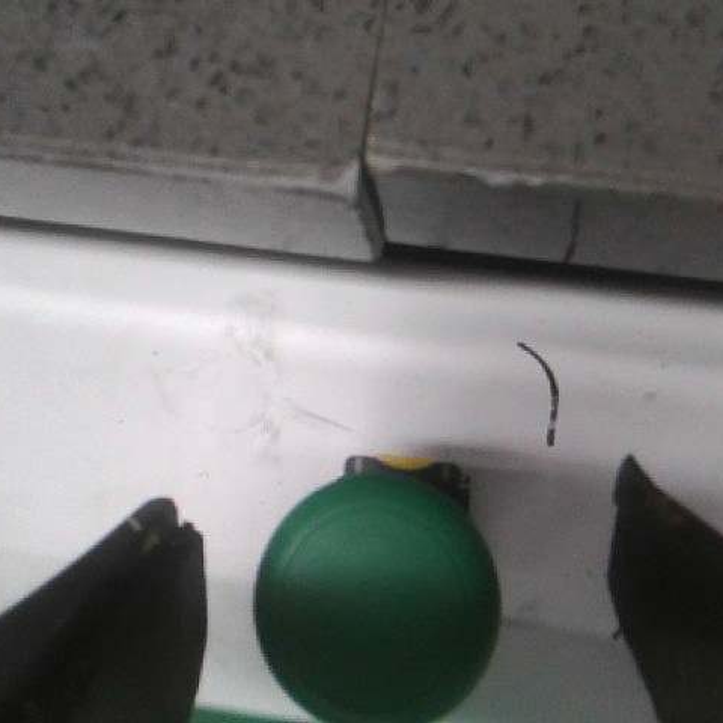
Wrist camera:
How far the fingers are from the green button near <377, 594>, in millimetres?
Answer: 9 mm
